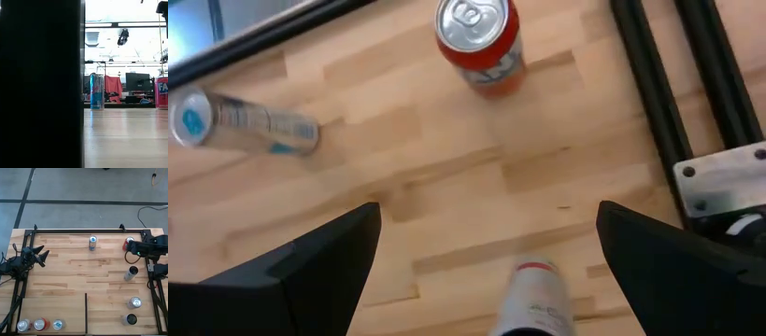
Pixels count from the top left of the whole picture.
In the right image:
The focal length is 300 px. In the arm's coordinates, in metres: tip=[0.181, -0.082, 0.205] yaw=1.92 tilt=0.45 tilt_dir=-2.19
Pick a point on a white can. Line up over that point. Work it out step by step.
White can: pixel (531, 299)
Where the gripper would land: (532, 188)
Gap right in the image ≈ 0.007 m
Gap up in the image ≈ -0.069 m
Image right, in the arm's axes = (cos(yaw), sin(yaw)) = (cos(1.92), sin(1.92)) = (-0.342, 0.940)
Image up, in the arm's axes = (-sin(yaw), cos(yaw)) = (-0.940, -0.342)
Move = gap right · image right + gap up · image up = 0.007 · (-0.342, 0.940) + (-0.069) · (-0.940, -0.342) = (0.062, 0.030) m
Goal = tip + move = (0.181, -0.082) + (0.062, 0.030) = (0.243, -0.052) m
Distance to move = √(0.062² + 0.030²) = 0.069 m
Lined up already (within 0.02 m)? 0.069 ≥ 0.02, so no
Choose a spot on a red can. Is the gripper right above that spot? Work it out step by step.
Red can: pixel (481, 42)
Where the gripper would land: (532, 188)
Gap right in the image ≈ -0.030 m
Gap up in the image ≈ 0.112 m
Image right, in the arm's axes = (cos(yaw), sin(yaw)) = (cos(1.92), sin(1.92)) = (-0.342, 0.940)
Image up, in the arm's axes = (-sin(yaw), cos(yaw)) = (-0.940, -0.342)
Move = gap right · image right + gap up · image up = -0.030 · (-0.342, 0.940) + 0.112 · (-0.940, -0.342) = (-0.095, -0.067) m
Goal = tip + move = (0.181, -0.082) + (-0.095, -0.067) = (0.086, -0.149) m
Distance to move = √((-0.095)² + (-0.067)²) = 0.116 m
Lined up (within 0.02 m)? 0.116 ≥ 0.02, so no
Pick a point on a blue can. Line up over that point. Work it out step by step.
Blue can: pixel (244, 121)
Where the gripper would land: (532, 188)
Gap right in the image ≈ -0.264 m
Gap up in the image ≈ 0.065 m
Image right, in the arm's axes = (cos(yaw), sin(yaw)) = (cos(1.92), sin(1.92)) = (-0.342, 0.940)
Image up, in the arm's axes = (-sin(yaw), cos(yaw)) = (-0.940, -0.342)
Move = gap right · image right + gap up · image up = -0.264 · (-0.342, 0.940) + 0.065 · (-0.940, -0.342) = (0.029, -0.270) m
Goal = tip + move = (0.181, -0.082) + (0.029, -0.270) = (0.210, -0.352) m
Distance to move = √(0.029² + (-0.270)²) = 0.272 m
Lined up already (within 0.02 m)? 0.272 ≥ 0.02, so no
